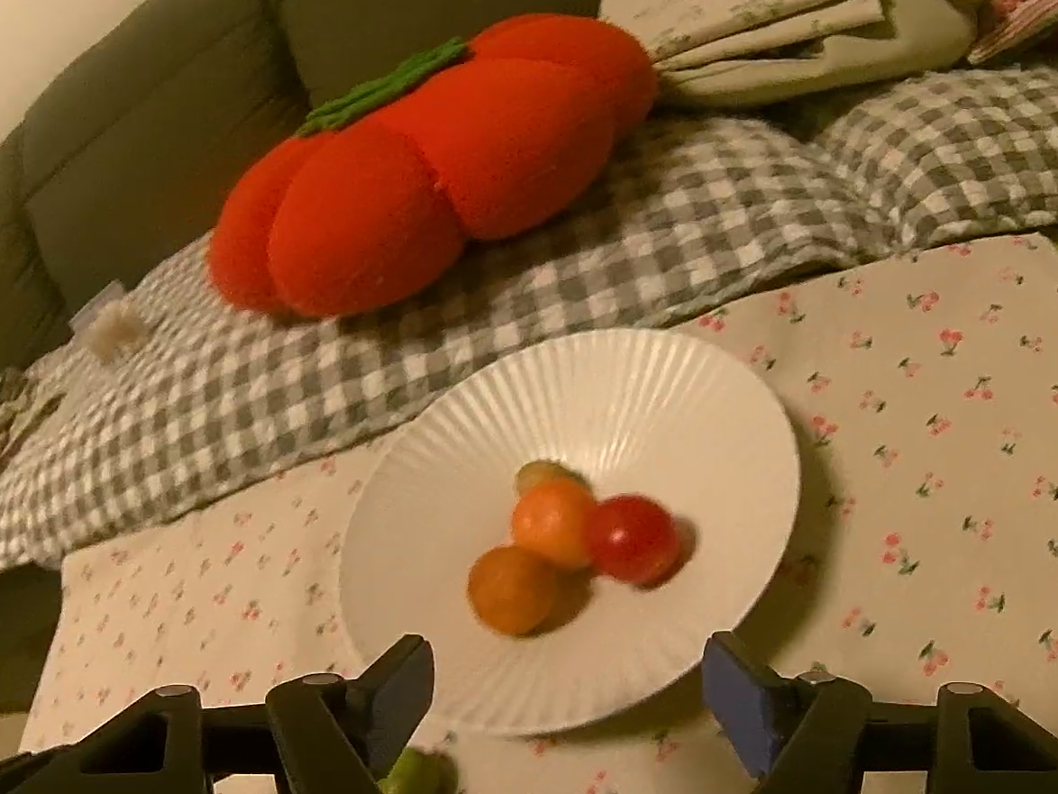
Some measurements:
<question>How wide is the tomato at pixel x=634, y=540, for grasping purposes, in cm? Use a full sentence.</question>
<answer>Side to side, the width of the tomato at pixel x=634, y=540 is about 4.0 cm.</answer>
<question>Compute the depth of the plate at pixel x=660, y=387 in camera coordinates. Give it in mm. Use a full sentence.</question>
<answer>The estimated depth of the plate at pixel x=660, y=387 from the camera is 316 mm.</answer>
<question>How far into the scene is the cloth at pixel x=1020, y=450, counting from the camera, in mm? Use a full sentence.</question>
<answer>In this image, the depth of the cloth at pixel x=1020, y=450 is roughly 248 mm.</answer>
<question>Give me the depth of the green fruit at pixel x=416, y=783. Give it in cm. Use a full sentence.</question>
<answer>The z-distance from the camera to the green fruit at pixel x=416, y=783 is 24.4 cm.</answer>
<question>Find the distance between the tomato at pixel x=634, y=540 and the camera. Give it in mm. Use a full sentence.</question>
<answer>The camera sees the tomato at pixel x=634, y=540 at a depth of 254 mm.</answer>
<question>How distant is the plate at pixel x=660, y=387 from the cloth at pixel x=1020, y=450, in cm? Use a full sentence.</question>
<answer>Measured point to point, the cloth at pixel x=1020, y=450 and the plate at pixel x=660, y=387 are 17.3 cm apart.</answer>
